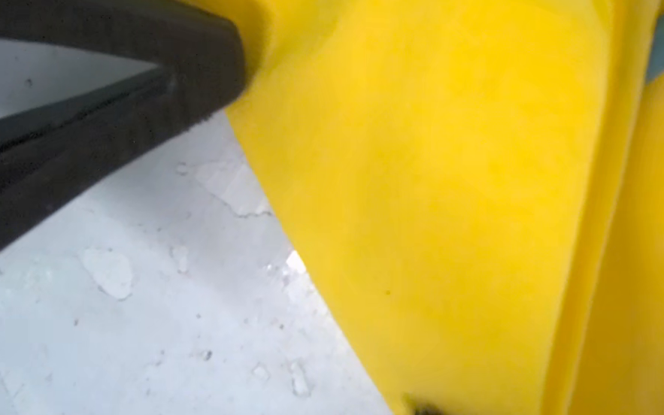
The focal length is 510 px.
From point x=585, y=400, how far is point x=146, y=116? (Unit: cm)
I'd say 9.7 cm.

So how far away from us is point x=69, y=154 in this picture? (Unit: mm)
101 mm from the camera.

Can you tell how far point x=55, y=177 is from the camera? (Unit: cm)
Point x=55, y=177 sits about 10.2 cm away.

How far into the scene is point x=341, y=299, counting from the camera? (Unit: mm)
The depth is 105 mm.

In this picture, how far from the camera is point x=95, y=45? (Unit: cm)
I'd estimate 9.2 cm.

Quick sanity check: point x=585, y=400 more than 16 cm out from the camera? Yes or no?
No

